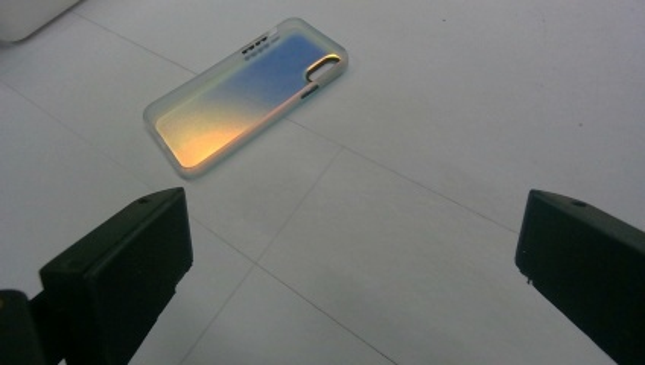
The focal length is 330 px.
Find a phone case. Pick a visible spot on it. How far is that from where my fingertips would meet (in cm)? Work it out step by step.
Where the fingertips would meet: pixel (348, 201), depth ≈ 11.2 cm
Phone case: pixel (244, 95), depth ≈ 24.9 cm
Ahead = object depth − fingertip depth = 24.9 − 11.2 = 13.7 cm
Right of the fingertips ≈ -6.7 cm
Down from the fingertips ≈ -7.2 cm
Straight-line distance = √(ahead² + right² + down²) = √(13.7² + (-6.7)² + (-7.2)²) = 16.9 cm
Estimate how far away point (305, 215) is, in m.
0.201
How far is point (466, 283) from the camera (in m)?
0.173
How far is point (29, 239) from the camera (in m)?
0.214
